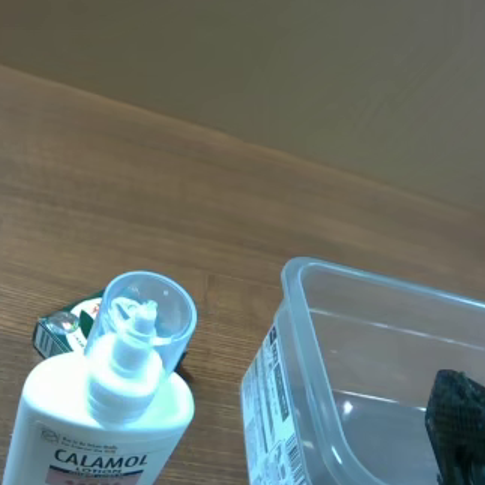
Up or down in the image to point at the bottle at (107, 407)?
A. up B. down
B

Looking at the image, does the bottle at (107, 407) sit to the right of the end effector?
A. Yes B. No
B

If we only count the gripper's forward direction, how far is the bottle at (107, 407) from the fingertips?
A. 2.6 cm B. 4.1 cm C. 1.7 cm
B

